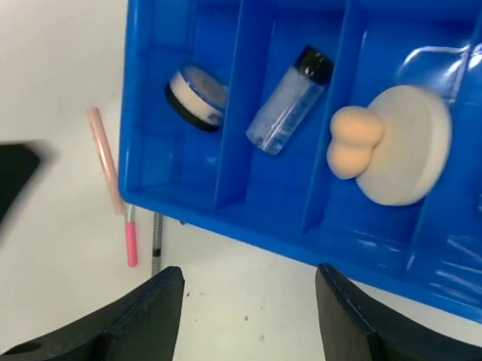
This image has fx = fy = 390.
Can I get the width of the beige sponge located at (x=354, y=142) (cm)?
3.6cm.
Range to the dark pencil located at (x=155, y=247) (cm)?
45.1cm.
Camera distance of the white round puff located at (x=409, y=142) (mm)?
259mm.
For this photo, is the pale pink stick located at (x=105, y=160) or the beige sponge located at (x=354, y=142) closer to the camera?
The beige sponge.
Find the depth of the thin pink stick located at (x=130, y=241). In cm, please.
46.8cm.
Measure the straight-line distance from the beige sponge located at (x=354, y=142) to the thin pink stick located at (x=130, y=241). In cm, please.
30.6cm.
